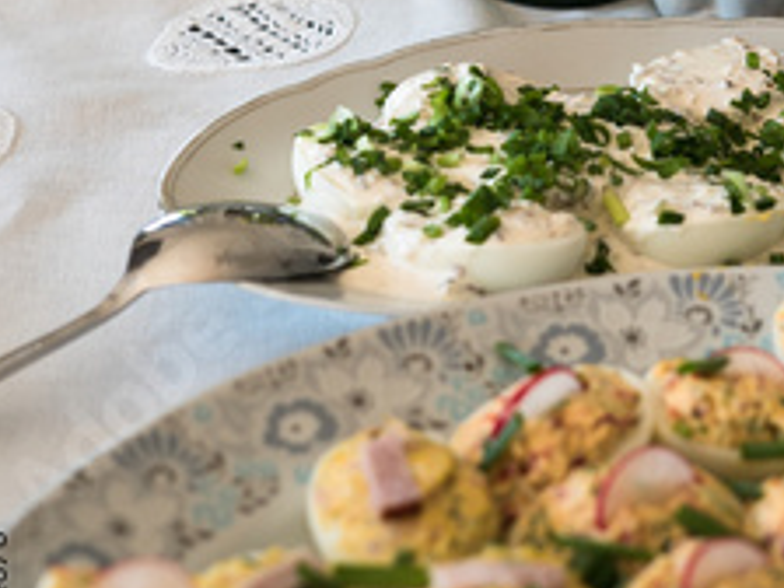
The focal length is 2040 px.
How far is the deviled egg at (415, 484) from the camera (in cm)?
56.2
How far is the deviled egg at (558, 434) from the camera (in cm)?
59.5
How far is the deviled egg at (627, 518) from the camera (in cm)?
56.4
